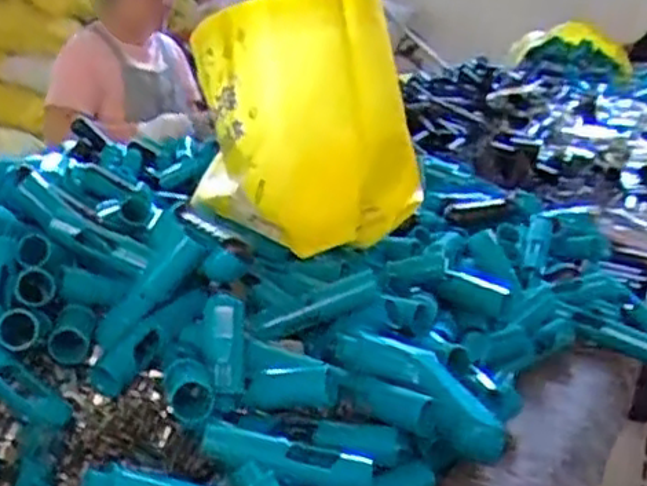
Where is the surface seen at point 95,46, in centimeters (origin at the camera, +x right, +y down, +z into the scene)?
(-59.7, -51.6, 214.1)

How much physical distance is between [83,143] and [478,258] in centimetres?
88.8

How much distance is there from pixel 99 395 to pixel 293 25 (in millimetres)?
399

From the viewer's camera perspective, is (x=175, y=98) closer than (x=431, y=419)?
No

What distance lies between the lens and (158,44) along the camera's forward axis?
2447 mm

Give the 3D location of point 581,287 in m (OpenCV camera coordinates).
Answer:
(0.310, 0.053, 1.010)

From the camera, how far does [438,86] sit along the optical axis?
7.135 feet

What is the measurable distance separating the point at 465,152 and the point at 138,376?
3.880 feet

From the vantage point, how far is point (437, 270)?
0.86 metres

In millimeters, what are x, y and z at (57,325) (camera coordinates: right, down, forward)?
(-213, 66, 654)

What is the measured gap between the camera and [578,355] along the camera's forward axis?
88.1 centimetres

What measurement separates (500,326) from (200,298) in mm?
323

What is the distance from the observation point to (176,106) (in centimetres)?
254.3

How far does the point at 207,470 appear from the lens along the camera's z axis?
546 millimetres

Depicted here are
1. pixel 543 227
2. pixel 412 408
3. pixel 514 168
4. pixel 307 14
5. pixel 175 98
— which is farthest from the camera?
pixel 175 98

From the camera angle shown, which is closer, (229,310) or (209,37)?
(229,310)

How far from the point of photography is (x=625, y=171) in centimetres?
184.6

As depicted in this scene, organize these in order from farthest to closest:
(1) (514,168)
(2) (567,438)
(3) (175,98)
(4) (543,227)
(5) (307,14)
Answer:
1. (3) (175,98)
2. (1) (514,168)
3. (4) (543,227)
4. (5) (307,14)
5. (2) (567,438)

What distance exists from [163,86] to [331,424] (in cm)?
199.2

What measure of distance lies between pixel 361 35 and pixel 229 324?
36.8cm

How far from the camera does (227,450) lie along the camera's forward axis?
554 mm

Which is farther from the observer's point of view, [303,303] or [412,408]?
[303,303]

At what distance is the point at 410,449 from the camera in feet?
2.06
